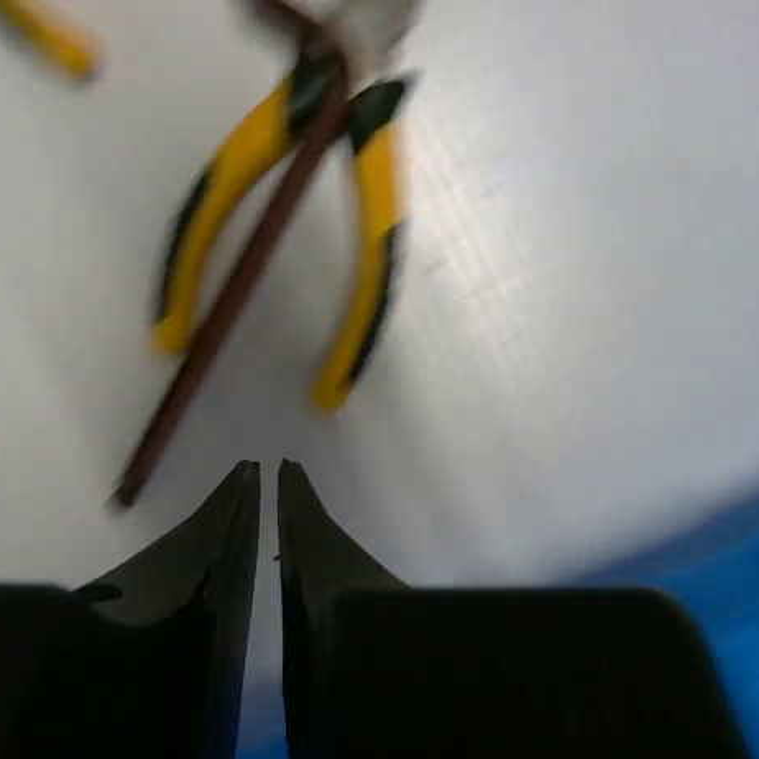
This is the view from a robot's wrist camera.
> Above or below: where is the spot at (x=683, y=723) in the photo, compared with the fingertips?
below
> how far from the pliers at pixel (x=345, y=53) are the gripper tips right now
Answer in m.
0.115 m
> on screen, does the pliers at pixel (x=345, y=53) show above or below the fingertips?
above
